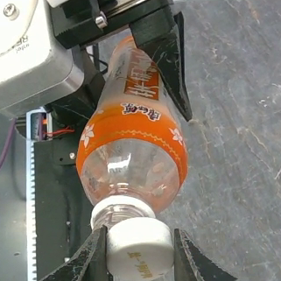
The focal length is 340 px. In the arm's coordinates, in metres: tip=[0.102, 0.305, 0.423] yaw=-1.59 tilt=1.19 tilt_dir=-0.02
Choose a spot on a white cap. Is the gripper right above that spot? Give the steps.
White cap: at (140, 250)
Going straight down, the gripper lands at: (141, 238)
Offset right in the picture: about -0.001 m
Offset up in the picture: about -0.007 m
Picture right, in the arm's axes = (cos(yaw), sin(yaw)) = (cos(-1.59), sin(-1.59)) = (-0.019, -1.000)
Picture up, in the arm's axes = (-sin(yaw), cos(yaw)) = (1.000, -0.019)
Move = offset right * picture right + offset up * picture up = -0.001 * (-0.019, -1.000) + (-0.007) * (1.000, -0.019) = (-0.007, 0.001) m
Goal = tip + move = (0.102, 0.305) + (-0.007, 0.001) = (0.095, 0.306) m
Distance to move = sqrt((-0.007)^2 + 0.001^2) = 0.007 m
Lined up (within 0.02 m)? 0.007 < 0.02, so yes
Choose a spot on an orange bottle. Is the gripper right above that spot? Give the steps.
Orange bottle: at (130, 147)
Going straight down, the gripper lands at: (141, 238)
Offset right in the picture: about -0.006 m
Offset up in the picture: about 0.047 m
Picture right, in the arm's axes = (cos(yaw), sin(yaw)) = (cos(-1.59), sin(-1.59)) = (-0.019, -1.000)
Picture up, in the arm's axes = (-sin(yaw), cos(yaw)) = (1.000, -0.019)
Move = offset right * picture right + offset up * picture up = -0.006 * (-0.019, -1.000) + 0.047 * (1.000, -0.019) = (0.047, 0.005) m
Goal = tip + move = (0.102, 0.305) + (0.047, 0.005) = (0.149, 0.310) m
Distance to move = sqrt(0.047^2 + 0.005^2) = 0.047 m
Lined up (within 0.02 m)? 0.047 >= 0.02, so no
